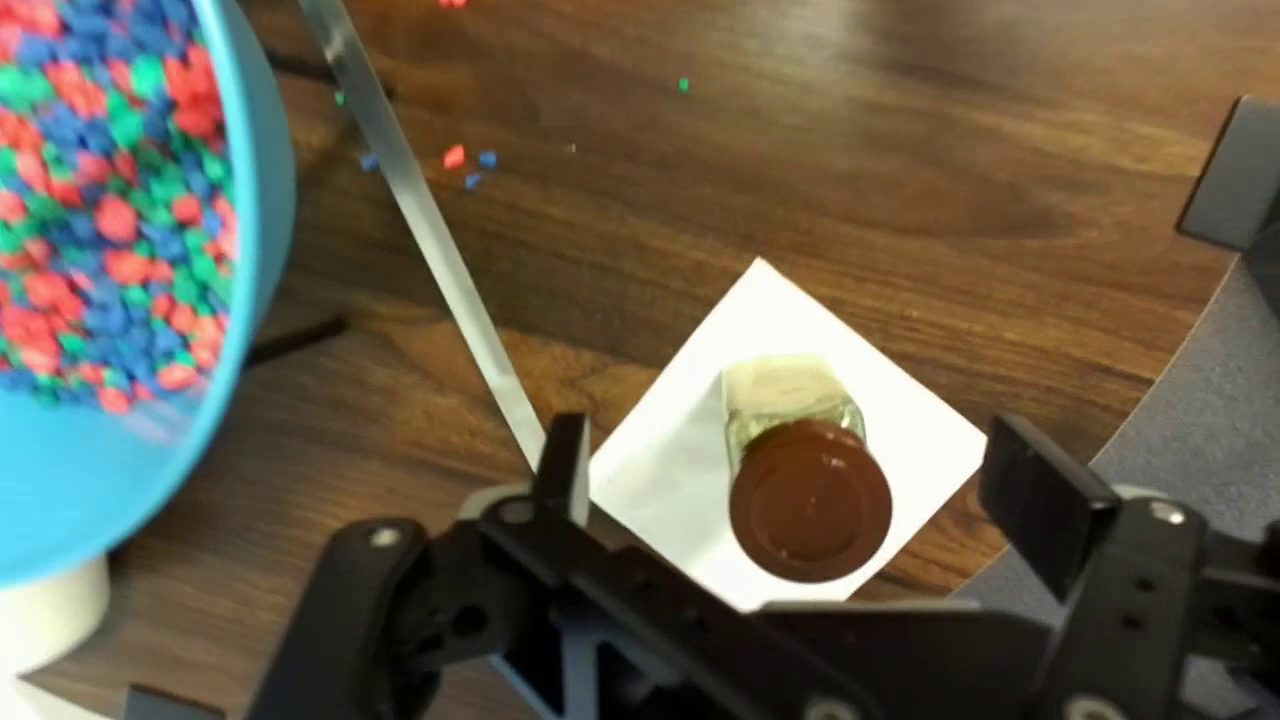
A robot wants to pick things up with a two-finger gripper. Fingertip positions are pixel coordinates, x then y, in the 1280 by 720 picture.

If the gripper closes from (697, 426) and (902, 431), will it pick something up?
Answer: Yes

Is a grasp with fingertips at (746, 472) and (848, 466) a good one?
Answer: No

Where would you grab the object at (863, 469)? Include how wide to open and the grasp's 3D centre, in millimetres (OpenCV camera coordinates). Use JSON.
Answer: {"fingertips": [[695, 496], [907, 444]], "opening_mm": 66, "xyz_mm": [47, 33, 226]}

